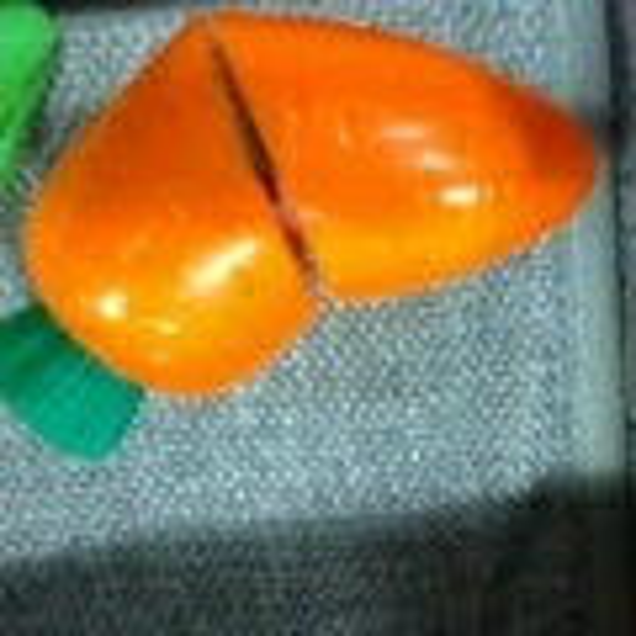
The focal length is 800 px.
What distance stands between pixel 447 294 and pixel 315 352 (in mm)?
22

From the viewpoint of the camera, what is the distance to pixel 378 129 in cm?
8.5

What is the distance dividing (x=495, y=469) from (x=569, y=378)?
18 millimetres

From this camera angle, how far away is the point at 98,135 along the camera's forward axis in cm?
9.0

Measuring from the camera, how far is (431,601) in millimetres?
131

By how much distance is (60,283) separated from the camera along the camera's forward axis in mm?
89

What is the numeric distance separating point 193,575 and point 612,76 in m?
0.10

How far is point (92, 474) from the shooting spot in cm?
12.3

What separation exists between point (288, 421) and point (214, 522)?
0.02 m

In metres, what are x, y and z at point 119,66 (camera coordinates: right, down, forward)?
(-0.030, -0.038, 0.110)

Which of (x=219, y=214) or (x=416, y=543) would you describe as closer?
(x=219, y=214)

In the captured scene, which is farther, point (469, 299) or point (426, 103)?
point (469, 299)

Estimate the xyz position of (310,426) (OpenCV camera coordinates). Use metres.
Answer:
(-0.005, 0.013, 0.123)

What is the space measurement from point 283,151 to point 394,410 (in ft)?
0.17

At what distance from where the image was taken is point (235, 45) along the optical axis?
3.35 inches

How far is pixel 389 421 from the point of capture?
0.404 ft

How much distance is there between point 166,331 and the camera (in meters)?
0.09

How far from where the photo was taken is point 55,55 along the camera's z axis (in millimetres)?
105

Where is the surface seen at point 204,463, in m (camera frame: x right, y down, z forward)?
(-0.022, 0.019, 0.124)

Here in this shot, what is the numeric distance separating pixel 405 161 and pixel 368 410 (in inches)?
1.88

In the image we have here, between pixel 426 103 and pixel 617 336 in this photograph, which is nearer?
pixel 426 103
